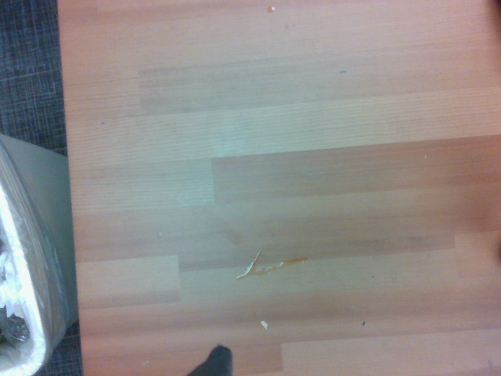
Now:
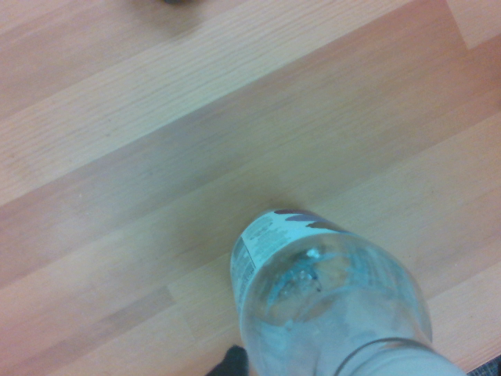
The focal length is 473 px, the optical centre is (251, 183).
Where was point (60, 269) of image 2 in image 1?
[394, 196]
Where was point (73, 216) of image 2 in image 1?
[414, 167]
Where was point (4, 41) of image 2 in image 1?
[418, 48]
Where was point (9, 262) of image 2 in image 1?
[366, 179]
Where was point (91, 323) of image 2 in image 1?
[398, 237]
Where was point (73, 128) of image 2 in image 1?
[437, 115]
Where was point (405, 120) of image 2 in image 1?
out of view
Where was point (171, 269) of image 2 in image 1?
[460, 225]
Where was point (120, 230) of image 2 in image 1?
[439, 188]
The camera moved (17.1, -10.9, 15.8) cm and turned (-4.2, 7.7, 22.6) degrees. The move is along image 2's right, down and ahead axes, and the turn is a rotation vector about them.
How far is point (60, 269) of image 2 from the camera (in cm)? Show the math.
In image 1: (394, 196)
Lens distortion: small
Without the rotation = (394, 196) rotated by (4.2, -7.7, -22.6) degrees = (317, 120)
Disparity in x = 317 - 60 = 257 px
Pixels from centre = 317 - 251 = 66 px
Depth = (focal length · move right - pixels from centre · move ahead) / disparity = (473 · 17.1 - 66 · 15.8) / 257 = (8088.3 - 1042.8) / 257 = 7045.5 / 257 = 27.4 cm
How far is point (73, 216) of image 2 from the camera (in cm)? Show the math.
In image 1: (414, 167)
Lens distortion: small
Without the rotation = (414, 167) rotated by (4.2, -7.7, -22.6) degrees = (324, 86)
Disparity in x = 324 - 73 = 251 px
Pixels from centre = 324 - 251 = 73 px
Depth = (focal length · move right - pixels from centre · move ahead) / disparity = (473 · 17.1 - 73 · 15.8) / 251 = (8088.3 - 1153.4) / 251 = 6934.9 / 251 = 27.6 cm
